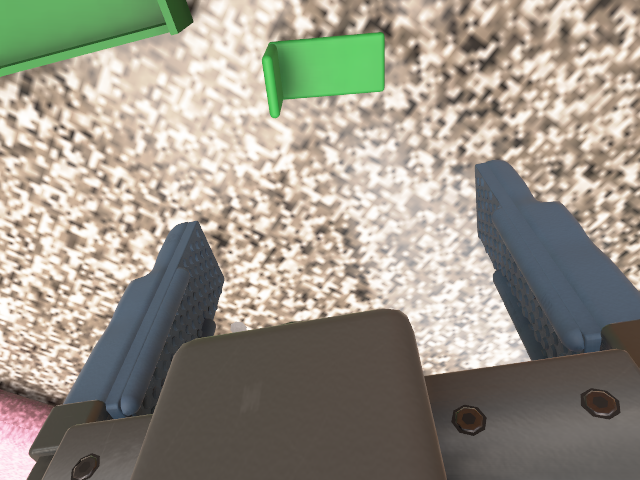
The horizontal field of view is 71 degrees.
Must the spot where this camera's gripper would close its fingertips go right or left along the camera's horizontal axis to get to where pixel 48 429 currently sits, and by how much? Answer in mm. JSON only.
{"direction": "left", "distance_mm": 62}

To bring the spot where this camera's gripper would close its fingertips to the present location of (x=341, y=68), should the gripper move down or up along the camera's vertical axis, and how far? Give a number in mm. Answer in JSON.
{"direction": "up", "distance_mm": 100}

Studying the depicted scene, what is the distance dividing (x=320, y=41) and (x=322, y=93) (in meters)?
0.031

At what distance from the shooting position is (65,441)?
78 mm

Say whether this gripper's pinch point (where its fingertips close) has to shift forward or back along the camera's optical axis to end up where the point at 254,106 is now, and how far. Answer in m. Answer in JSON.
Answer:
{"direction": "forward", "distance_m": 0.134}

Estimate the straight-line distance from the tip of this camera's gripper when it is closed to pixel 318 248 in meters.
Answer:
0.201

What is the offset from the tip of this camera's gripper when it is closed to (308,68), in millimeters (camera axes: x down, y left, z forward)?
(-100, 14, 116)

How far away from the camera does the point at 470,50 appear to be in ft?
0.892

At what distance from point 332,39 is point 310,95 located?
0.117 ft

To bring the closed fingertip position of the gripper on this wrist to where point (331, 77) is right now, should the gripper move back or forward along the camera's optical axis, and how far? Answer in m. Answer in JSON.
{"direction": "forward", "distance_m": 0.119}

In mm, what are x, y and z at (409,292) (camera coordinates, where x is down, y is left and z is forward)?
(45, -77, 385)

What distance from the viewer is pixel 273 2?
0.845ft

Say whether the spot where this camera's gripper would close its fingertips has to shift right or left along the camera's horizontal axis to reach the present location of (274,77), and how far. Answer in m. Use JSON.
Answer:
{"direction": "left", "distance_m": 0.032}

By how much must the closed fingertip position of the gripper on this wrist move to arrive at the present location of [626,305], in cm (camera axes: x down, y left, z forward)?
(1.7, -5.2, -7.3)

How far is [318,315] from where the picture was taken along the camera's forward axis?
0.401 m

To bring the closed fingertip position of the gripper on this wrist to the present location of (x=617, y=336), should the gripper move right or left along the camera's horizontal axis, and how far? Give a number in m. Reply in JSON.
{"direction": "right", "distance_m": 0.046}

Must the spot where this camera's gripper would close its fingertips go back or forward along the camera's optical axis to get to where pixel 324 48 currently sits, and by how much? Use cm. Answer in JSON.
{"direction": "forward", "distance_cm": 10.9}

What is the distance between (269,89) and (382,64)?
74 mm

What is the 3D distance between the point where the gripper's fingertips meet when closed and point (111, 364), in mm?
84

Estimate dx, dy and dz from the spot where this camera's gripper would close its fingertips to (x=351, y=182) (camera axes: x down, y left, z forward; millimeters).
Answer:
(-37, -16, 166)
